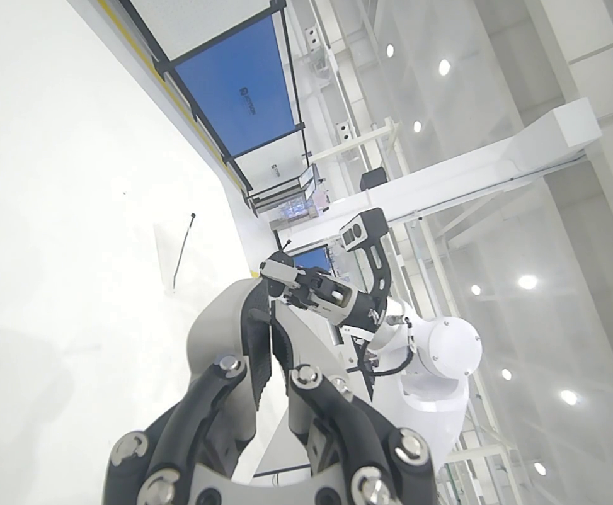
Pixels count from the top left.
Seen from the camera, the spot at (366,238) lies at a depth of 1 ft.
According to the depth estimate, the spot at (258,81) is 8 ft from the camera.
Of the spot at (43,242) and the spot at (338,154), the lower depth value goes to the spot at (43,242).
